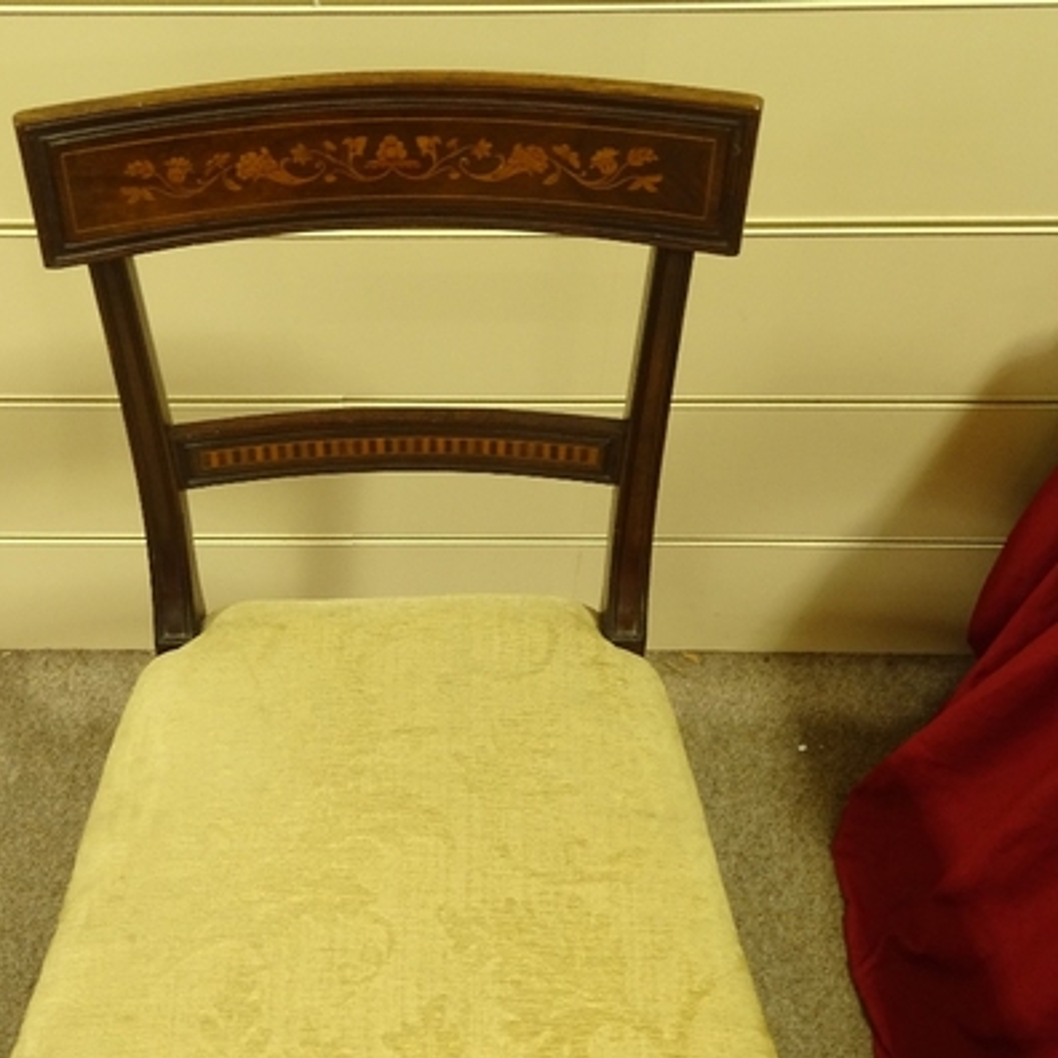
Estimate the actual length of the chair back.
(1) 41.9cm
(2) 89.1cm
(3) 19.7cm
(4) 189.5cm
1
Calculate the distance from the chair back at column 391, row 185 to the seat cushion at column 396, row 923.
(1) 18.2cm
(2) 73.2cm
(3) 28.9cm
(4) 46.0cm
4
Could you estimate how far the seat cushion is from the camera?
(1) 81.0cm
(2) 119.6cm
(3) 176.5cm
2
